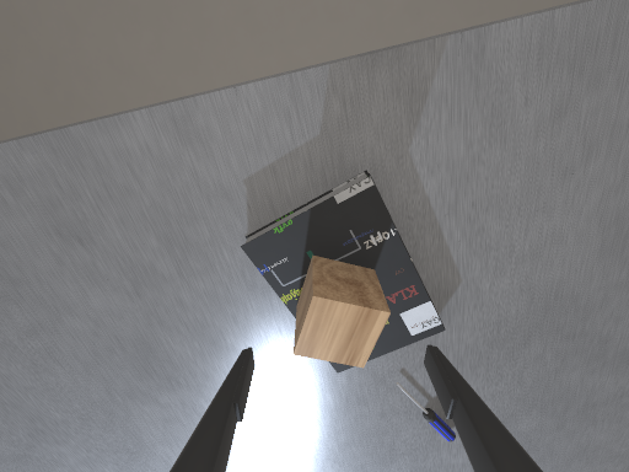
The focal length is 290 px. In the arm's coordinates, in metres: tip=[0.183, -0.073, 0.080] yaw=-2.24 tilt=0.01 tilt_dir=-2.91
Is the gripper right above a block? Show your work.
Block: at (339, 312)
Spot straight below the gripper: (326, 241)
Gap right in the image: about 0.006 m
Gap up in the image: about -0.028 m
Image right, in the arm's axes = (cos(yaw), sin(yaw)) = (cos(-2.24), sin(-2.24)) = (-0.620, -0.784)
Image up, in the arm's axes = (-sin(yaw), cos(yaw)) = (0.784, -0.620)
Move = gap right * image right + gap up * image up = 0.006 * (-0.620, -0.784) + (-0.028) * (0.784, -0.620) = (-0.026, 0.013) m
Goal = tip + move = (0.183, -0.073) + (-0.026, 0.013) = (0.157, -0.060) m
Distance to move = sqrt((-0.026)^2 + 0.013^2) = 0.029 m
Lined up (within 0.02 m)? 0.029 >= 0.02, so no
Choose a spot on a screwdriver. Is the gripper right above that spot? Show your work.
Screwdriver: at (433, 418)
Spot straight below the gripper: (326, 241)
Gap right in the image: about 0.134 m
Gap up in the image: about -0.255 m
Image right, in the arm's axes = (cos(yaw), sin(yaw)) = (cos(-2.24), sin(-2.24)) = (-0.620, -0.784)
Image up, in the arm's axes = (-sin(yaw), cos(yaw)) = (0.784, -0.620)
Move = gap right * image right + gap up * image up = 0.134 * (-0.620, -0.784) + (-0.255) * (0.784, -0.620) = (-0.283, 0.053) m
Goal = tip + move = (0.183, -0.073) + (-0.283, 0.053) = (-0.100, -0.020) m
Distance to move = sqrt((-0.283)^2 + 0.053^2) = 0.288 m
Lined up (within 0.02 m)? 0.288 >= 0.02, so no
